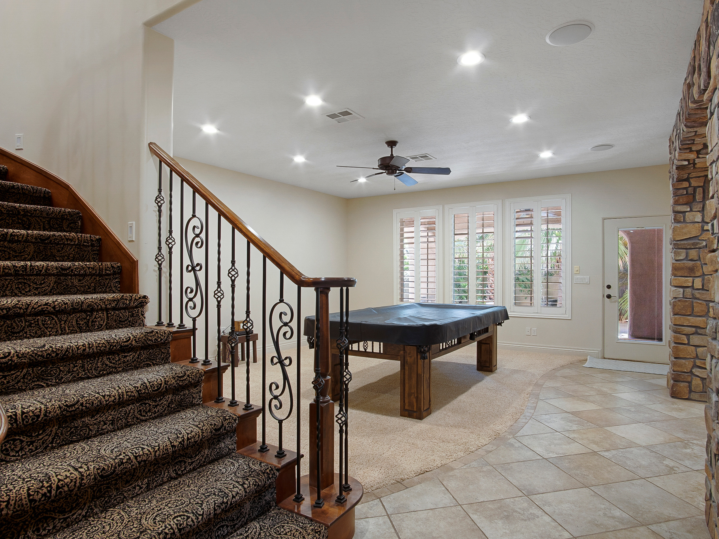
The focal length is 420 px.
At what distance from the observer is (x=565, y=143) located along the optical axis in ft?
15.0

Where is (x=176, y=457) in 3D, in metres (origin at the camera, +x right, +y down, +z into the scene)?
(-0.75, 0.77, 1.75)

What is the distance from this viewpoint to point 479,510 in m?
2.14

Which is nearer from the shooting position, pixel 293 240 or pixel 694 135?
pixel 694 135

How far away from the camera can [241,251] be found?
591 centimetres

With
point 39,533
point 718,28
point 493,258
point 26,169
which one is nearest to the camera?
point 39,533

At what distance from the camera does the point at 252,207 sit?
618 centimetres

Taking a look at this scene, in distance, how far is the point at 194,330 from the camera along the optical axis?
7.77 ft

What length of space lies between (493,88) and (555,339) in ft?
14.0

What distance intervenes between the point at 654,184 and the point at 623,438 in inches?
156

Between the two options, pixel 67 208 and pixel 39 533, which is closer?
pixel 39 533

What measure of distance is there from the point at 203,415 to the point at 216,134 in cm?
326

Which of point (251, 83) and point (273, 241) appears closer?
point (251, 83)

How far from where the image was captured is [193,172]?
547 cm

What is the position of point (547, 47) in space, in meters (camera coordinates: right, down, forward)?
(1.19, -1.40, 2.63)

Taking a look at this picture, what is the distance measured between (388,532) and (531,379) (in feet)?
10.9

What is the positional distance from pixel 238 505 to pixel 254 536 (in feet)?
0.42

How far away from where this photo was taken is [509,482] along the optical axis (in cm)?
242

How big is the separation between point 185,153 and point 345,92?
2675 mm

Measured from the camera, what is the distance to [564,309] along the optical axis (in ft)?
20.1

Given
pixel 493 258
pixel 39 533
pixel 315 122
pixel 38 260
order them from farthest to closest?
pixel 493 258, pixel 315 122, pixel 38 260, pixel 39 533

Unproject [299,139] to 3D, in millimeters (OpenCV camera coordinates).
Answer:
(-640, -1381, 4490)

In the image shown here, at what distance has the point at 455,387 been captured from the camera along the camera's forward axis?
438 centimetres
